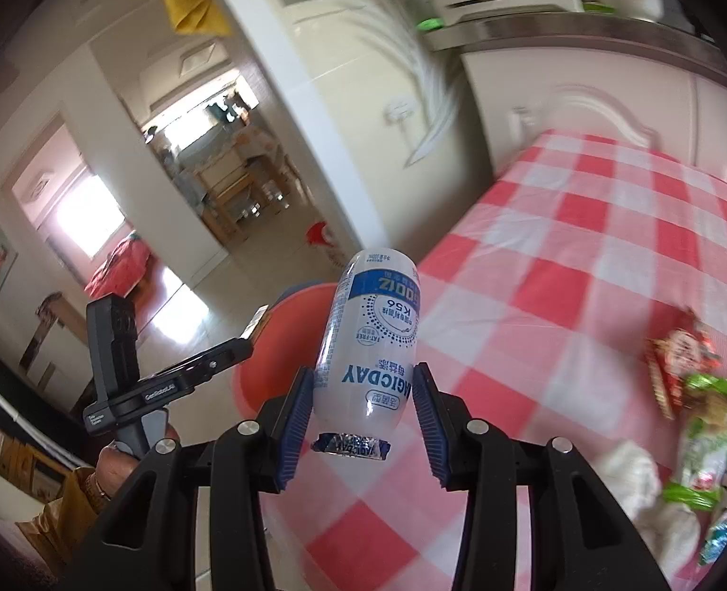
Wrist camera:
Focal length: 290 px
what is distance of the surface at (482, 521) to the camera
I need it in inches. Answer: ~1.7 inches
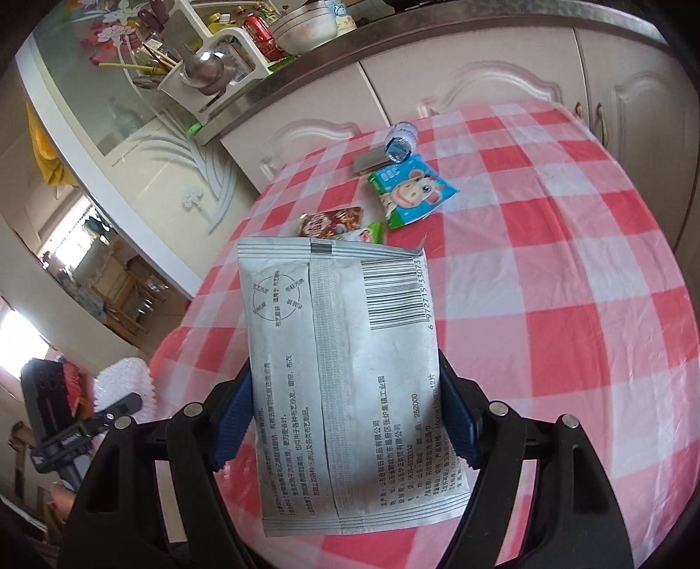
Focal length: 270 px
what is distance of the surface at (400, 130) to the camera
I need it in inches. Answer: ~11.4 inches
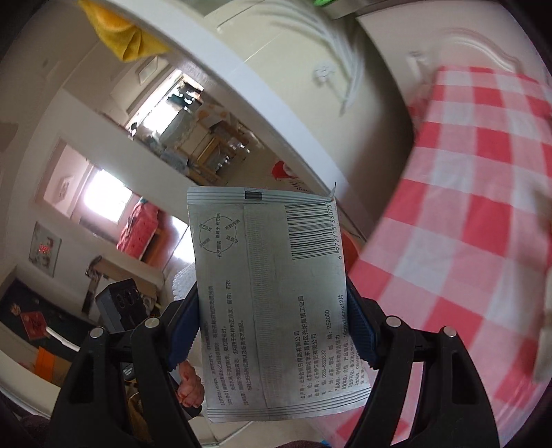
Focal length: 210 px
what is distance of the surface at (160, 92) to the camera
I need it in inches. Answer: ~150.5 inches
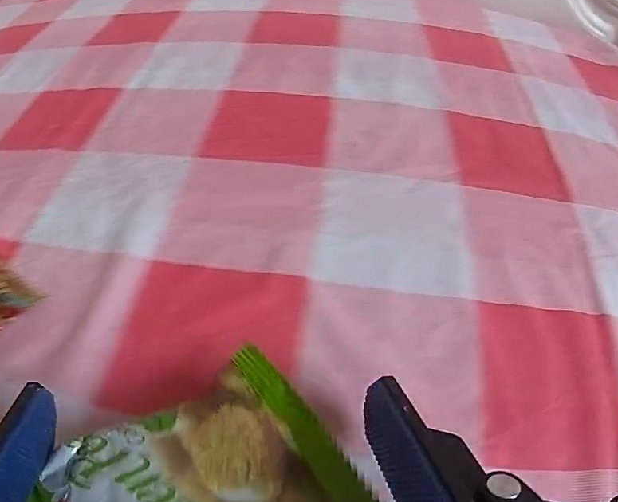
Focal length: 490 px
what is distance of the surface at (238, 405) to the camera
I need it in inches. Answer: ~4.2 inches
